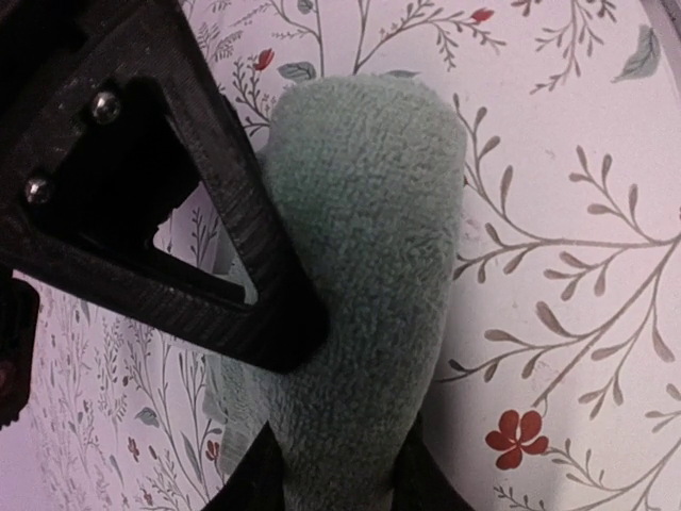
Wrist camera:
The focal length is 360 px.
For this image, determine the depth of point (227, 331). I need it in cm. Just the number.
6.6
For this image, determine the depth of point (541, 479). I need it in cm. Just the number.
7.8
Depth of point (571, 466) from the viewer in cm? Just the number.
7.4
